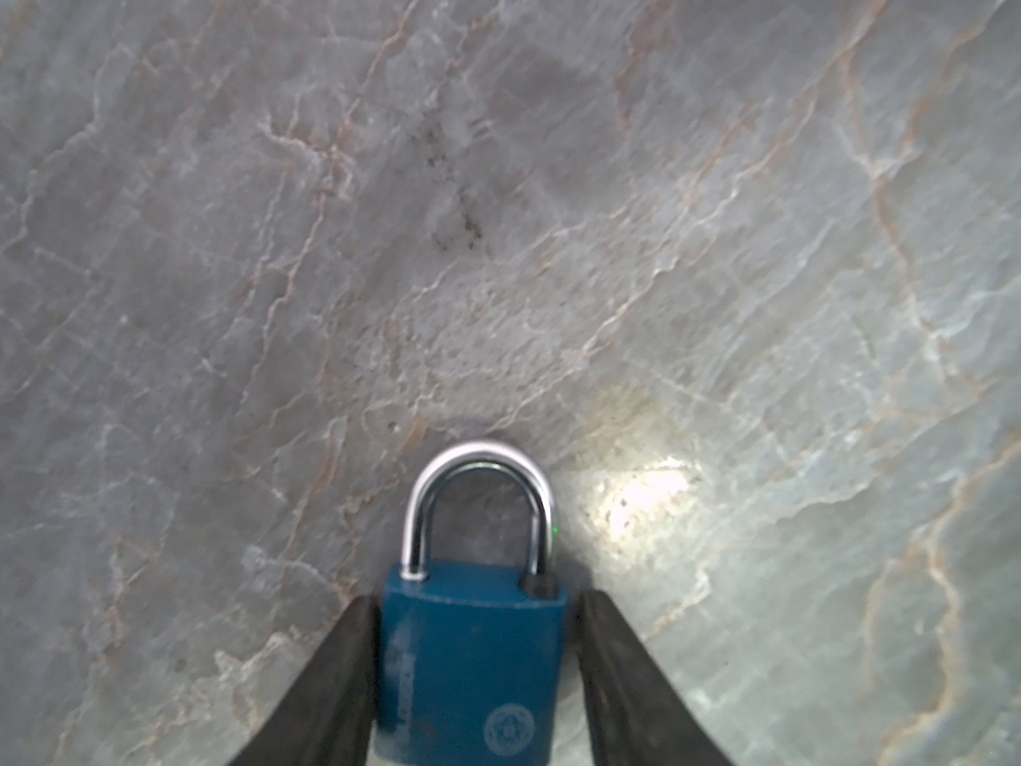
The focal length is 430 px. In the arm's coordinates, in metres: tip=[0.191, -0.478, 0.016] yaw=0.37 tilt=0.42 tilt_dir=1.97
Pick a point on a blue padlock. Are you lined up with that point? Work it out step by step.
Blue padlock: pixel (470, 669)
Where the gripper would land: (467, 626)
Error right in the image ≈ 0.001 m
Error up in the image ≈ -0.001 m
Image right, in the arm's axes = (cos(yaw), sin(yaw)) = (cos(0.37), sin(0.37)) = (0.932, 0.362)
Image up, in the arm's axes = (-sin(yaw), cos(yaw)) = (-0.362, 0.932)
Move = error right * image right + error up * image up = 0.001 * (0.932, 0.362) + (-0.001) * (-0.362, 0.932) = (0.001, -0.001) m
New position = tip + move = (0.191, -0.478) + (0.001, -0.001) = (0.192, -0.479) m
Distance to move = sqrt(0.001^2 + (-0.001)^2) = 0.001 m
Lined up (within 0.02 m)? 0.001 < 0.02, so yes
